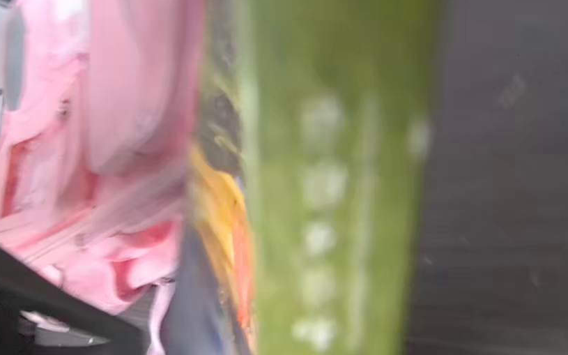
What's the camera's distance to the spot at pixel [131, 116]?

28.4 centimeters.

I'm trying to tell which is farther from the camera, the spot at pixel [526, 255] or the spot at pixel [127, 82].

the spot at pixel [127, 82]

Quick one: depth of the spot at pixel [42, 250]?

Depth: 34.4 centimeters.

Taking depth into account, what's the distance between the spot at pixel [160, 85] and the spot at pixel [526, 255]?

The distance is about 19.1 centimeters.

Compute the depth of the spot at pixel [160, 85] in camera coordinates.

Roughly 25.5 centimeters from the viewpoint.

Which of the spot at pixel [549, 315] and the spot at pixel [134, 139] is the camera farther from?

The spot at pixel [134, 139] lies farther out.

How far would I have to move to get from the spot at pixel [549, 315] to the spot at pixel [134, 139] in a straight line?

My estimate is 22.3 centimeters.

